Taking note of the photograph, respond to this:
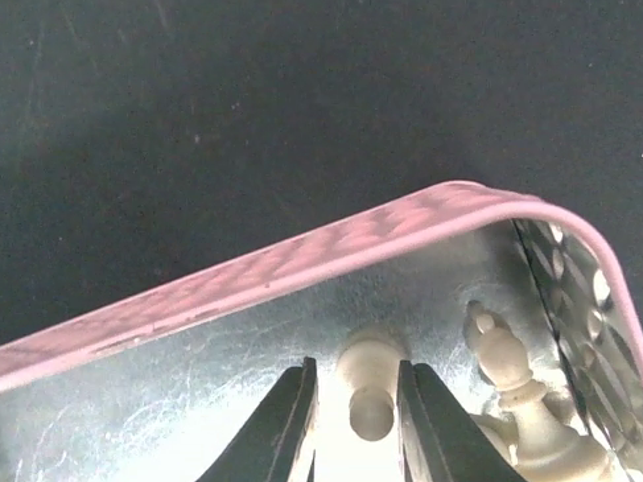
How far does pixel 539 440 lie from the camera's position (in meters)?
0.10

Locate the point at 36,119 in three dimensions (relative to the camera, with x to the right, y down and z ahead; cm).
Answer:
(-6.4, -2.8, 11.7)

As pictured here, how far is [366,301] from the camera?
0.11 meters

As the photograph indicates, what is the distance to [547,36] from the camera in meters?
0.10

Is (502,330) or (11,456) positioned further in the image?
(11,456)

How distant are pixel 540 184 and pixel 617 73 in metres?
0.03

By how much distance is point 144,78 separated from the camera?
0.11 metres

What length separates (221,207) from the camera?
11.6cm

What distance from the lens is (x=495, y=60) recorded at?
4.21 inches

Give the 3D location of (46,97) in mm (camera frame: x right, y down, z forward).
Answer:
(-62, -32, 117)

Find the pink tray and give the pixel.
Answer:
(322, 251)

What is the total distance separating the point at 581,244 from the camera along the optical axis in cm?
6.6

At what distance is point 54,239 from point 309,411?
0.247 feet

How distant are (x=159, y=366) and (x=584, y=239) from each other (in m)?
0.09

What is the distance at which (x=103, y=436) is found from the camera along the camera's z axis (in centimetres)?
12.4

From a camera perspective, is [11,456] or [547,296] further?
[11,456]

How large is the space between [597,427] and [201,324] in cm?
8.6
